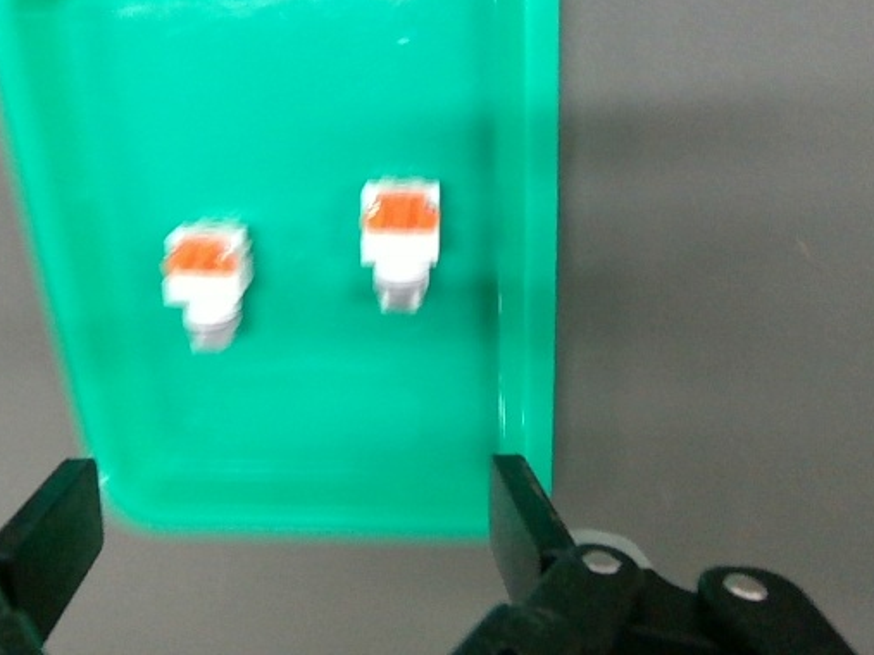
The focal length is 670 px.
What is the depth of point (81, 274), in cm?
36.3
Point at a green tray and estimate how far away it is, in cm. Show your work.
Pixel: (243, 64)
Endpoints: (37, 261), (556, 200)
Apparent span = √((556 − 37)² + (261 − 200)²) = 523 px
Physical span ≈ 26.5 cm
Distance from the camera = focal length × physical span / apparent span = 670 × 26.5 / 523 = 33.9 cm
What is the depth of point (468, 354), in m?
0.372
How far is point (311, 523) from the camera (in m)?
0.388
